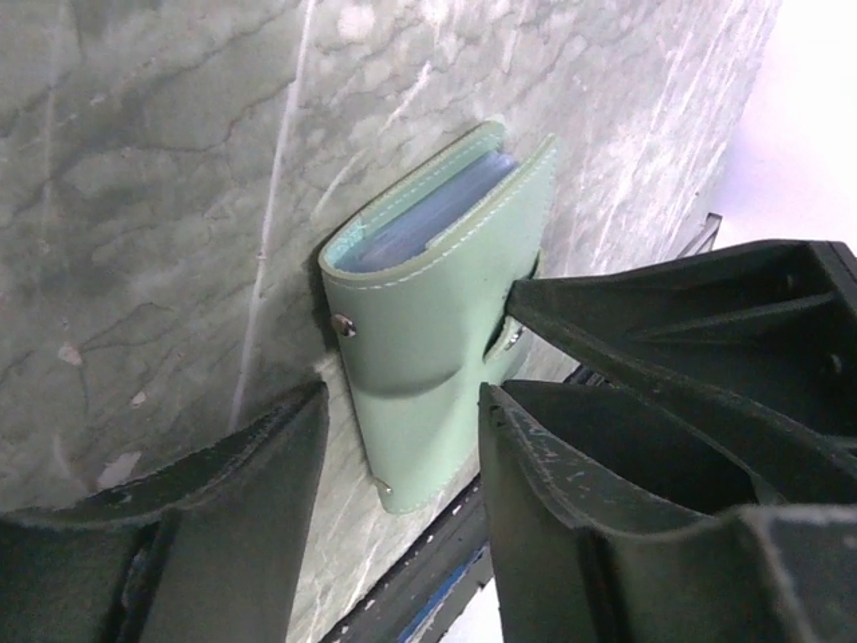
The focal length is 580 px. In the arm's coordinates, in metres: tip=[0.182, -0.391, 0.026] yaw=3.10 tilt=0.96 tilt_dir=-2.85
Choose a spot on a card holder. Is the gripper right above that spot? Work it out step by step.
Card holder: pixel (431, 340)
Spot straight below the gripper: (396, 392)
Offset right in the image: about 0.006 m
Offset up in the image: about 0.016 m
Image right, in the arm's axes = (cos(yaw), sin(yaw)) = (cos(3.10), sin(3.10)) = (-0.999, 0.042)
Image up, in the arm's axes = (-sin(yaw), cos(yaw)) = (-0.042, -0.999)
Move = offset right * image right + offset up * image up = 0.006 * (-0.999, 0.042) + 0.016 * (-0.042, -0.999) = (-0.007, -0.016) m
New position = tip + move = (0.182, -0.391) + (-0.007, -0.016) = (0.175, -0.407) m
Length of the move = sqrt((-0.007)^2 + (-0.016)^2) = 0.017 m
Lined up (within 0.02 m)? 0.017 < 0.02, so yes
